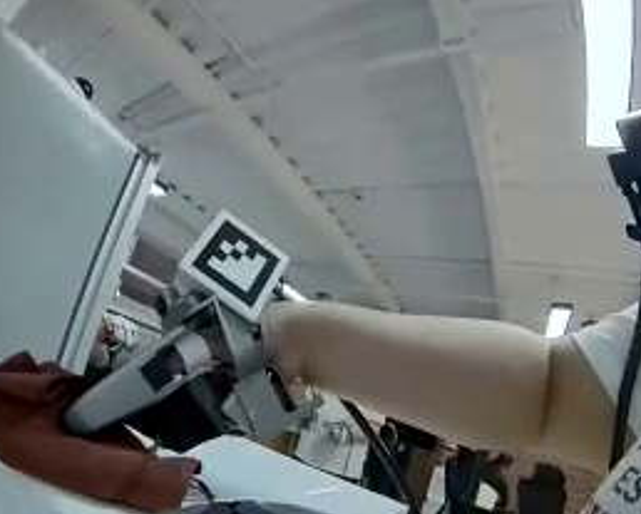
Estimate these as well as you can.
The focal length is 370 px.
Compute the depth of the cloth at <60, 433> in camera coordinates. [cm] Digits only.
16.6
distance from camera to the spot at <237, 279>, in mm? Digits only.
248
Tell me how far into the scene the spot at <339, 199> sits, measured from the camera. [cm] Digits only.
352.3
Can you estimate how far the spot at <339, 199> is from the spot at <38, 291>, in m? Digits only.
3.133
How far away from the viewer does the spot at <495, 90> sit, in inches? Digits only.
81.5
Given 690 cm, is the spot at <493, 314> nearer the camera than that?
Yep
